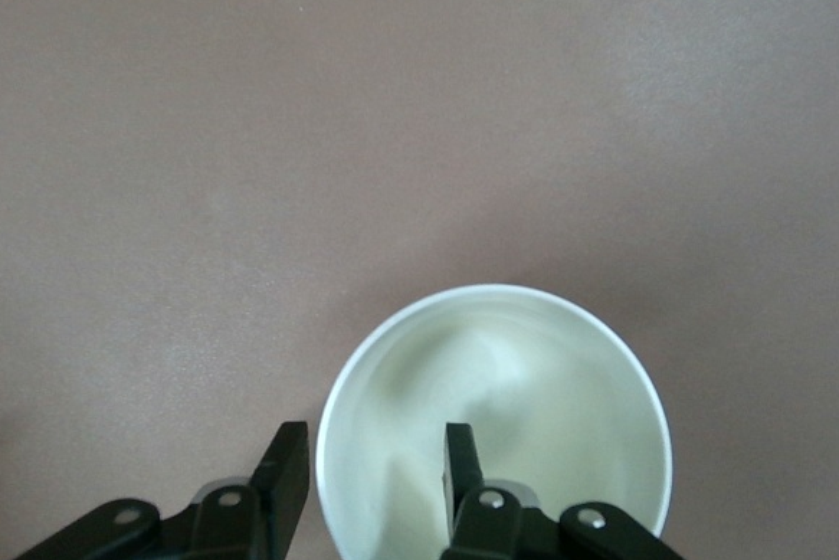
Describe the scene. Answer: A white, round, open container stands on a plain brownish-grey surface, seen from above. Two black gripper fingers with silver screws reach in from the bottom edge, one outside the container's left side and the other over its opening. The rest of the surface is bare, with soft shadows and a faint sheen.
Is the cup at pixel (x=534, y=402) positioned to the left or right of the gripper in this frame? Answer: right
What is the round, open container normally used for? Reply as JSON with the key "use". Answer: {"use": "holding drinks or other contents"}
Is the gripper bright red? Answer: No, it's black.
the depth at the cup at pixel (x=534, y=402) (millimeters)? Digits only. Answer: 188
